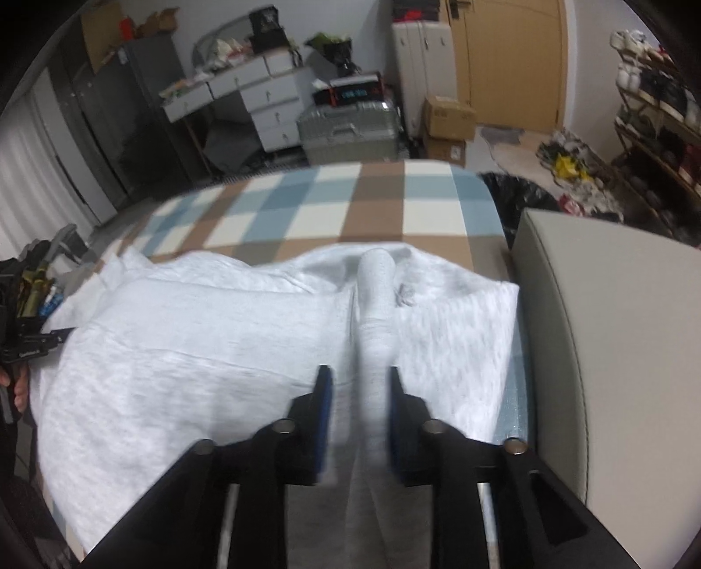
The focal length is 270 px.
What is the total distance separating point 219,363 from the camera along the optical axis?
161 mm

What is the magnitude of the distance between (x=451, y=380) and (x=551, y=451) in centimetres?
7.9

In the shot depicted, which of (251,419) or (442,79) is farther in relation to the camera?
(442,79)

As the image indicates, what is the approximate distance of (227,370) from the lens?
0.519ft

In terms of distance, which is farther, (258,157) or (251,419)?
(258,157)

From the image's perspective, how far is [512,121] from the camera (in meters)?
1.344

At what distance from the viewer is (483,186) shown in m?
0.287

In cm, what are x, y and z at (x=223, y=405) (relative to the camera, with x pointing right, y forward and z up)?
(-8.3, 14.5, -6.4)

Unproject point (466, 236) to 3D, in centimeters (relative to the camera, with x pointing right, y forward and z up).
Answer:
(10.6, 24.0, 6.4)

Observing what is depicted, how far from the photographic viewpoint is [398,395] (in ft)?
0.327

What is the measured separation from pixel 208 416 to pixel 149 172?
2.299 metres

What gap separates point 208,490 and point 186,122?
2076 millimetres

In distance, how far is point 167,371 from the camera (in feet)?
0.522

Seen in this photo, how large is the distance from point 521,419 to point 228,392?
0.615 feet

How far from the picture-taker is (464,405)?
0.410 ft

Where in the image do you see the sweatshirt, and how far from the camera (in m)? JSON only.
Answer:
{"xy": [375, 332], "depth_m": 0.141}

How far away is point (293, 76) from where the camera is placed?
40.46 inches

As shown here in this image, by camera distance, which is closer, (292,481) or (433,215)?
(292,481)
